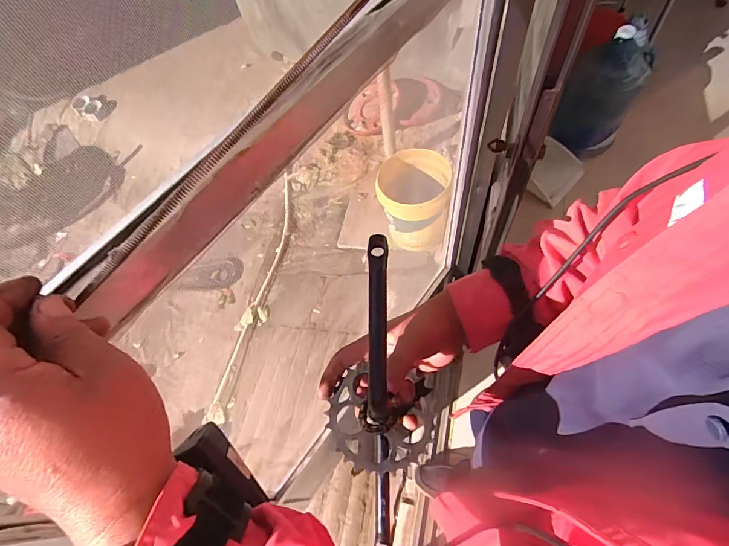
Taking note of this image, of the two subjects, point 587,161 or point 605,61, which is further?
point 587,161

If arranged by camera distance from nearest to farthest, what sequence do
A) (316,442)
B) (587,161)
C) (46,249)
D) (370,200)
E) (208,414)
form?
(316,442)
(587,161)
(208,414)
(370,200)
(46,249)

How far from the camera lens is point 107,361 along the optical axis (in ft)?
0.695

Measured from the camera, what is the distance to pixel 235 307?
6.633ft

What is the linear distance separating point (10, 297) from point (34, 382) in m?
0.054

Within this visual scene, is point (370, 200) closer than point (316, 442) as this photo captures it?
No

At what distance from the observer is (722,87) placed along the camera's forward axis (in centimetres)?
151.7

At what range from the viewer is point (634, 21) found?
1283mm

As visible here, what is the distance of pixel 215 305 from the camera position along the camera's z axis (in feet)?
6.539

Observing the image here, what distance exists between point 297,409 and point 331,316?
1.379 feet

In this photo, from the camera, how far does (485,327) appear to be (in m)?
0.406

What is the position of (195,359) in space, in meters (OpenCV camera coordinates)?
(-0.798, 0.410, 1.883)

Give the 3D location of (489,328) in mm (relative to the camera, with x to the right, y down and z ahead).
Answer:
(128, 57, 408)

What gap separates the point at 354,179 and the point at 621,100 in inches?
46.80

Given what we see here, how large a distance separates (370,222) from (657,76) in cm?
134.2

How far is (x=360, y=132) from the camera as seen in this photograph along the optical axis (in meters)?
2.107

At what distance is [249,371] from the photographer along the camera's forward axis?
177.4 centimetres

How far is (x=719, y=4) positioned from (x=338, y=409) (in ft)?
7.033

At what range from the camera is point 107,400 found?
0.661ft

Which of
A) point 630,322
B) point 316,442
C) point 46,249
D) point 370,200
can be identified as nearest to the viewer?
point 630,322

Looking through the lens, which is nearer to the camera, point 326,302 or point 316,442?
point 316,442

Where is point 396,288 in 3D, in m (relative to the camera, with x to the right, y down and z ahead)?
(0.130, 0.063, 1.632)

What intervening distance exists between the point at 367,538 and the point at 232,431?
0.697 m
